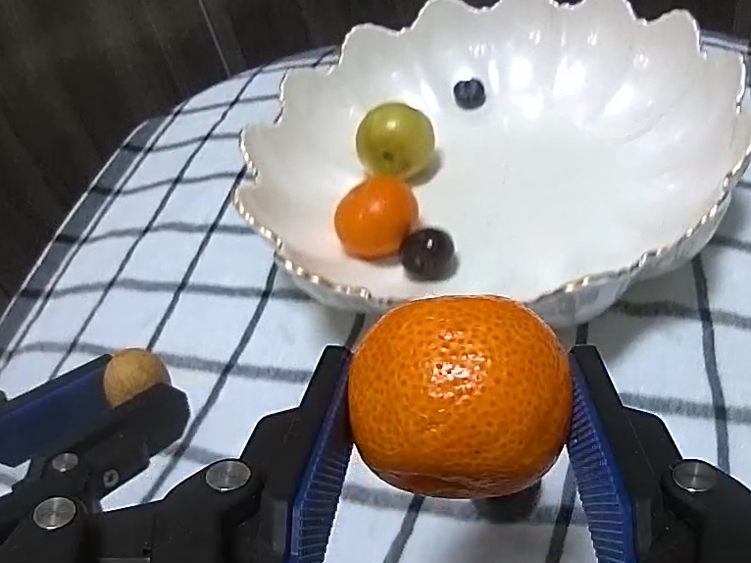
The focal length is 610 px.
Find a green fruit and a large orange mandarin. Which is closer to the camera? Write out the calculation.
Green fruit: at (392, 135), depth: about 35.2 cm
Large orange mandarin: at (458, 387), depth: about 9.7 cm
Comparison: 9.7 < 35.2
Closer to the camera: large orange mandarin
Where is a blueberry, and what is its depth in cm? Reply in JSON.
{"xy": [425, 250], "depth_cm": 29.9}
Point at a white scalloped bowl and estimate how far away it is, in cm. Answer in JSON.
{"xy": [599, 162], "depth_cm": 36.0}
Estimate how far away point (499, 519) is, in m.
0.213
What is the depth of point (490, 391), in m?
0.097
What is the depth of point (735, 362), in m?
0.241
